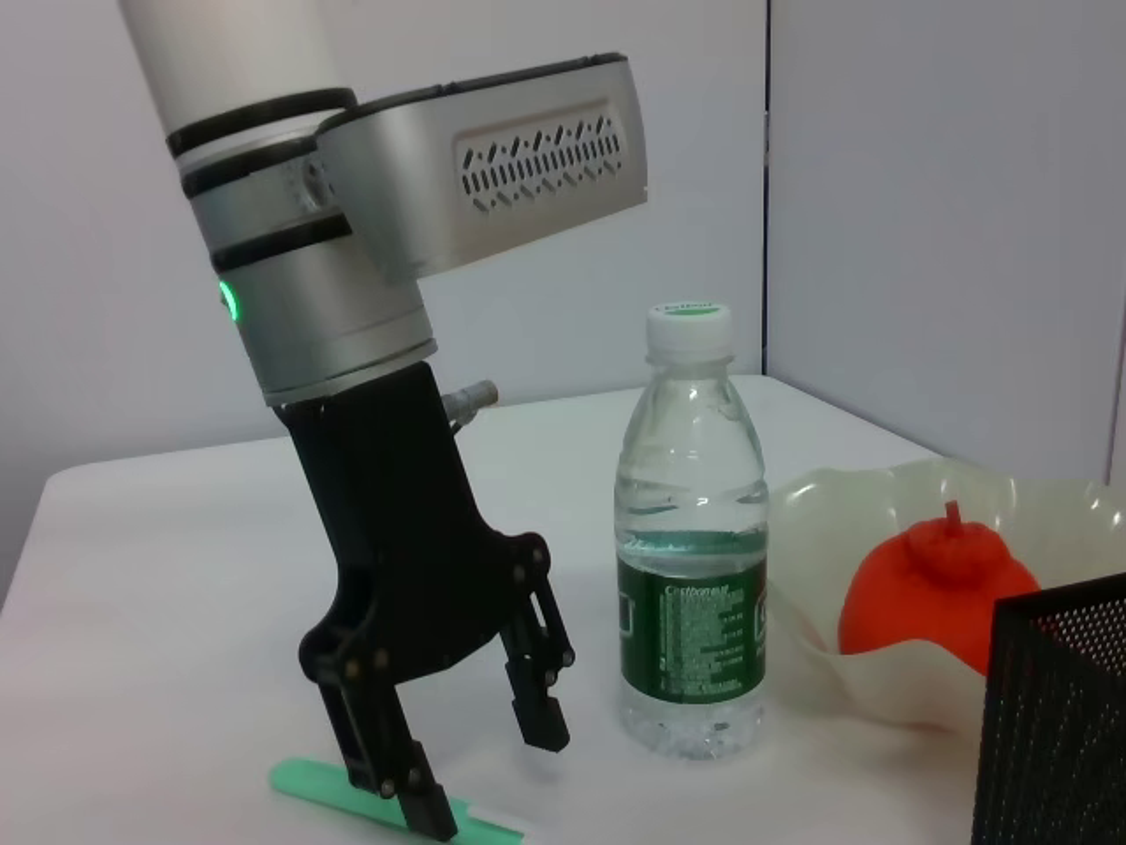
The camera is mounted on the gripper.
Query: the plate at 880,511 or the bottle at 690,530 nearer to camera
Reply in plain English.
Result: Of the two, the plate at 880,511 and the bottle at 690,530, the one nearest the camera is the bottle.
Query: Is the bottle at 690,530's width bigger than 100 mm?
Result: No
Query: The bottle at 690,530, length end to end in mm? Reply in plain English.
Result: End to end, the bottle at 690,530 spans about 177 mm.
